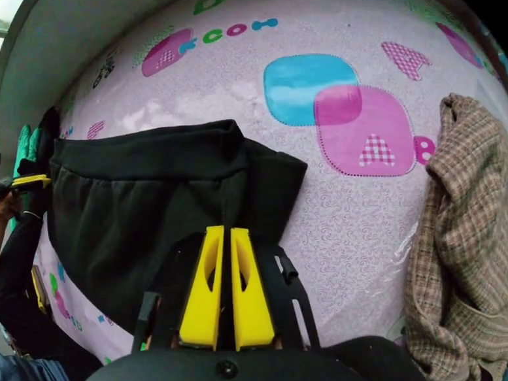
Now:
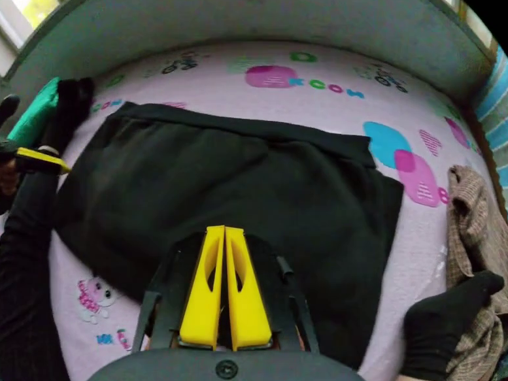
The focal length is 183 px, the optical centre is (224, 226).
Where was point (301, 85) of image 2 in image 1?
[193, 47]
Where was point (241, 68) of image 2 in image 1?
[143, 55]
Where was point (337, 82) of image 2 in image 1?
[242, 19]
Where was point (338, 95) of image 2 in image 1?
[238, 37]
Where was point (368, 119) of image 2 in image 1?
[279, 55]
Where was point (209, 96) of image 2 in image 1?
[117, 106]
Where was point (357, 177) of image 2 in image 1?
[211, 174]
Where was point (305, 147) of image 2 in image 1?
[152, 159]
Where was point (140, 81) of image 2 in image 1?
[82, 101]
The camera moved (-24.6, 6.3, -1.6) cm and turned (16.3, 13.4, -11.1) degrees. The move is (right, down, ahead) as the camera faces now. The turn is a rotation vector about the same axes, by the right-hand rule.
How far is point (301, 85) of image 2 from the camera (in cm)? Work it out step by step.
Match in image 1: (193, 47)
Lens distortion: too large to triangulate
Depth ~ 33.3 cm
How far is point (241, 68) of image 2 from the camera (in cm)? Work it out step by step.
Match in image 1: (143, 55)
Lens distortion: too large to triangulate
Depth ~ 38.3 cm
